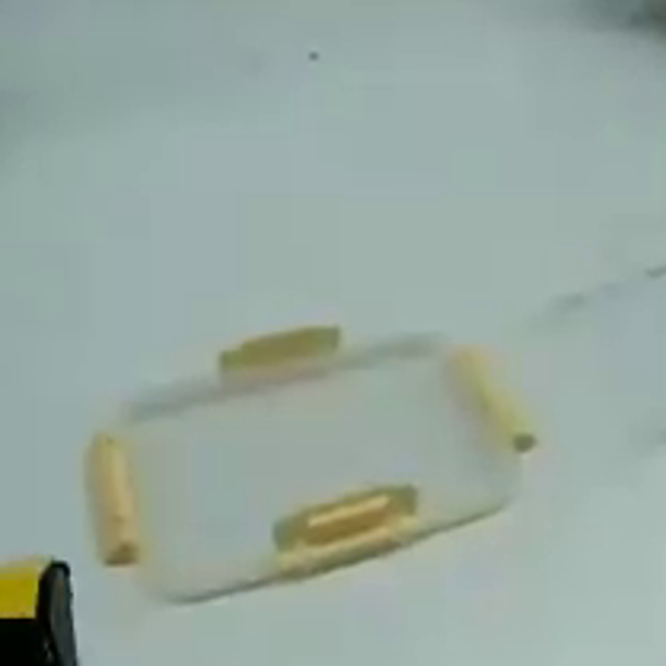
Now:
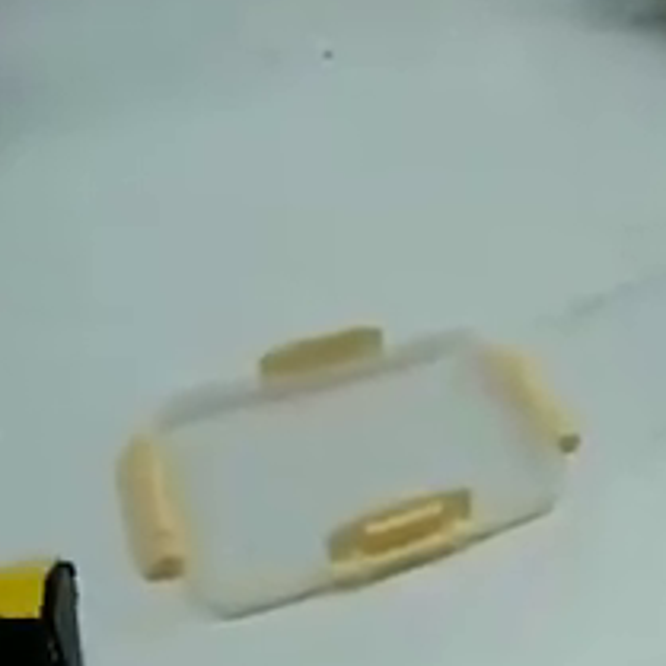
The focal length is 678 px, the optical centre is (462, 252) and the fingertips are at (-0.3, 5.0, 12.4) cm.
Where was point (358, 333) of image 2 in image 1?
[316, 331]
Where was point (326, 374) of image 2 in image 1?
[283, 372]
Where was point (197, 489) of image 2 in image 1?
[154, 480]
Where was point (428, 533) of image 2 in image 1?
[372, 527]
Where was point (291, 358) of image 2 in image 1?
[249, 355]
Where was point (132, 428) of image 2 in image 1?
[99, 423]
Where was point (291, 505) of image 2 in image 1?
[245, 497]
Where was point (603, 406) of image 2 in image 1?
[573, 405]
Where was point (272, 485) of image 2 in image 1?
[228, 478]
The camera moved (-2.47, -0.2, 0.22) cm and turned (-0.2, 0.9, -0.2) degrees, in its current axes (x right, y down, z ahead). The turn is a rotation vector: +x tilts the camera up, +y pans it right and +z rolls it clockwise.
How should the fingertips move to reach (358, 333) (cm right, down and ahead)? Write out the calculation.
In image 1: (316, 331)
Lens distortion: small
Without the rotation = (316, 331) rotated by (0.2, -0.9, 0.2) degrees = (305, 328)
Shift in x = 305 - 358 = -53 px
Pixels from centre = 305 - 462 = -157 px
Depth = (focal length * move right - pixels from centre * move ahead) / shift = (678 * (-2.47) - (-157) * 0.22) / (-53) = (-1674.66 - (-34.54)) / (-53) = -1640.12 / (-53) = 30.9 cm
Right of the camera = (x - centre x) * depth / focal length = (358 - 462) * 30.9 / 678 = -4.7 cm
Down from the camera = (y - centre y) * depth / focal length = (333 - 252) * 30.9 / 678 = 3.7 cm
From the fingertips = (right, down, depth) - fingertips = (-4.7, 3.7, 30.9) - (-0.3, 5.0, 12.4) = (-4.4, -1.3, 18.5) cm
Would closing now pinch that exact spot? no
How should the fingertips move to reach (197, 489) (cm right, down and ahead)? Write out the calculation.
In image 1: (154, 480)
Lens distortion: too large to triangulate
Estimated depth ~ 27.0 cm
Right of the camera ~ -11.7 cm
Down from the camera ~ 10.5 cm
From the fingertips = (right, down, depth) - fingertips = (-11.7, 10.5, 27.0) - (-0.3, 5.0, 12.4) = (-11.4, 5.5, 14.6) cm
Would closing now pinch that exact spot? no
